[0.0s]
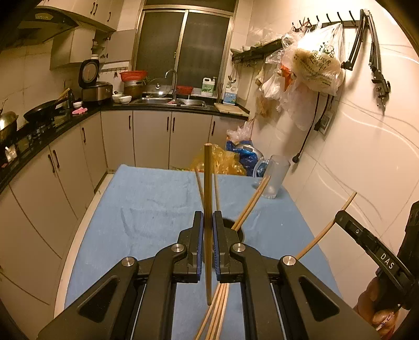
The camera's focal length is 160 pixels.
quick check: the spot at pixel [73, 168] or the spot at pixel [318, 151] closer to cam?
The spot at pixel [318, 151].
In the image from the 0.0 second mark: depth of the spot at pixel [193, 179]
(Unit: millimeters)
599 mm.
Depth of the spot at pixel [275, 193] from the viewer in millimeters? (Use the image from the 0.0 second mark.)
584 mm.
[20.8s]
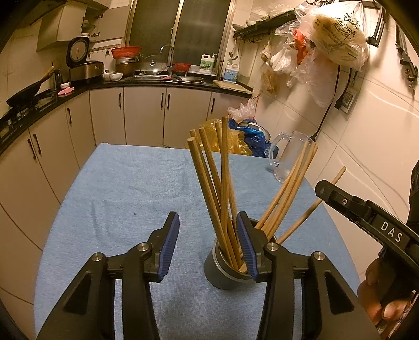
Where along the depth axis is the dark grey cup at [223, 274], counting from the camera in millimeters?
164 mm.
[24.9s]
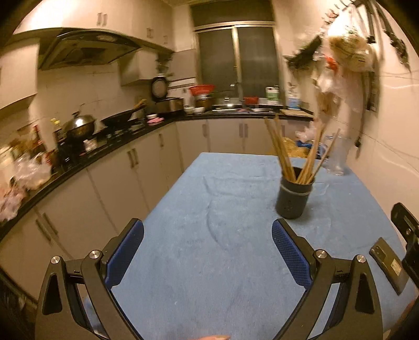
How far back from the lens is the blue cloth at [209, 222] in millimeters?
352 mm.
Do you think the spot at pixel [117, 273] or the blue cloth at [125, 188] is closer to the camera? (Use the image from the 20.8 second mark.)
The spot at pixel [117, 273].
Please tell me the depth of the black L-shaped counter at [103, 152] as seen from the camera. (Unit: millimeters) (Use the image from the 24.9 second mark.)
804 mm.
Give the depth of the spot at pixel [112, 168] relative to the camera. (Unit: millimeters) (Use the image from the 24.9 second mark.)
890 mm.
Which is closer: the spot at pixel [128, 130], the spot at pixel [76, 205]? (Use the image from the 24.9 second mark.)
The spot at pixel [76, 205].
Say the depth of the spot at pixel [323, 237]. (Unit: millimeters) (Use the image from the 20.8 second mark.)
309 mm.
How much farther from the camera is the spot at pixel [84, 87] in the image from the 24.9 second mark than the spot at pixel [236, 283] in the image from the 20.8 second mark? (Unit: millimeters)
782 mm.
